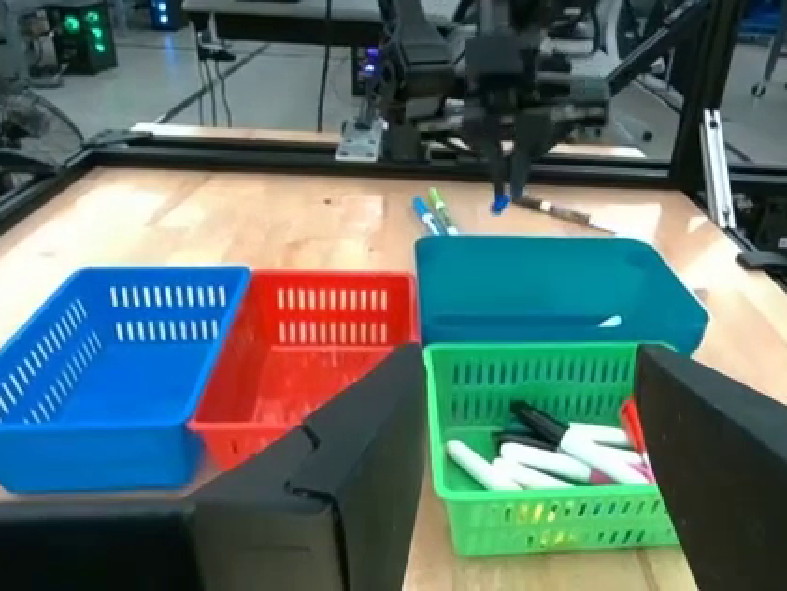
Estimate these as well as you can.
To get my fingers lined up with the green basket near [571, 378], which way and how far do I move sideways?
Approximately 2.0 in right.
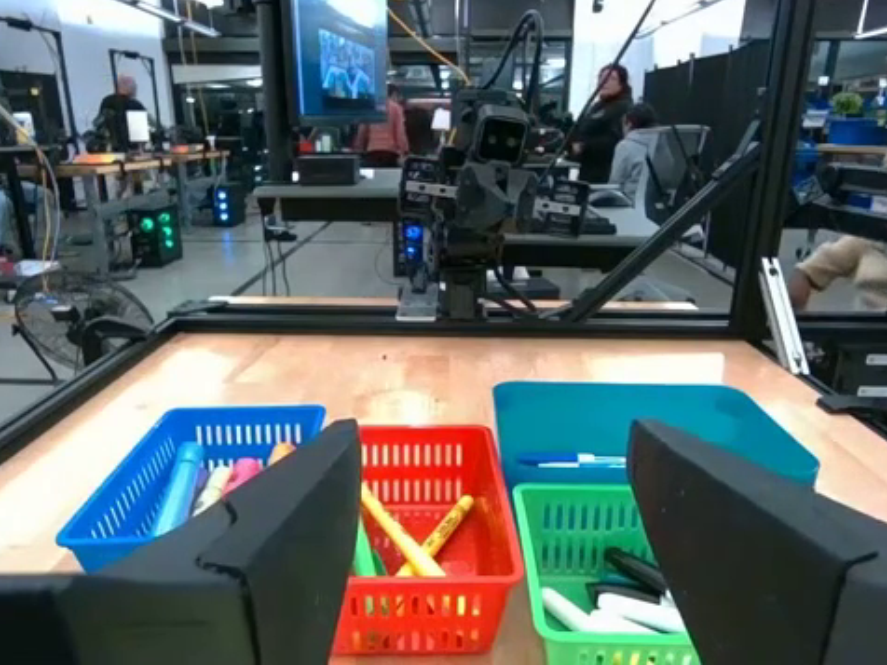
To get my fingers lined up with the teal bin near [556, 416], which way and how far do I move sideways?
Approximately 3.2 in right.
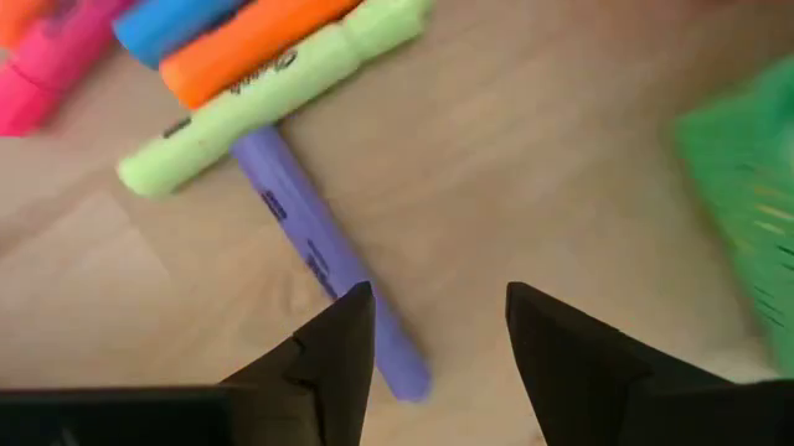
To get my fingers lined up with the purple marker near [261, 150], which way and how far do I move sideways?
Approximately 2.3 in left.
